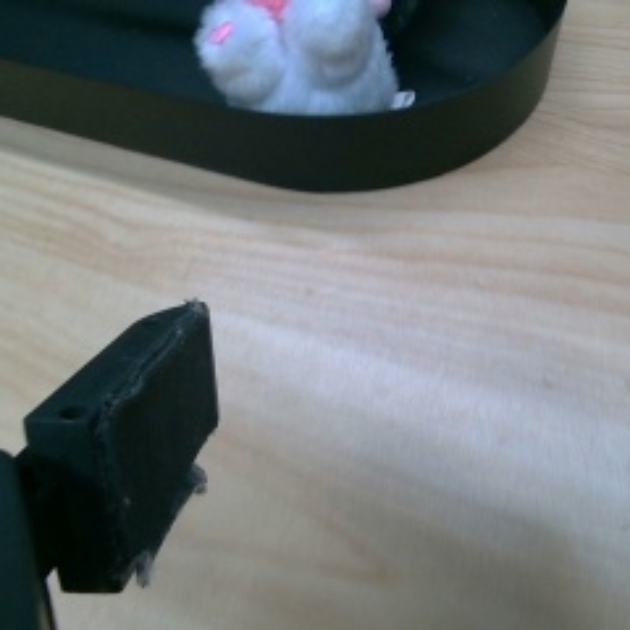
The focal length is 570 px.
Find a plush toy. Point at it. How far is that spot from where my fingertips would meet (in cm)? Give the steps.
Where the fingertips would meet: pixel (429, 358), depth ≈ 11.2 cm
Plush toy: pixel (295, 56), depth ≈ 15.2 cm
Ahead = object depth − fingertip depth = 15.2 − 11.2 = 4.0 cm
Right of the fingertips ≈ -3.3 cm
Down from the fingertips ≈ -7.8 cm
Total distance = √(ahead² + right² + down²) = √(4.0² + (-3.3)² + (-7.8)²) = 9.4 cm
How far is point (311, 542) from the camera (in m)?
0.127
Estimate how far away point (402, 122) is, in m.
0.159
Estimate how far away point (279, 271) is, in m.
0.166
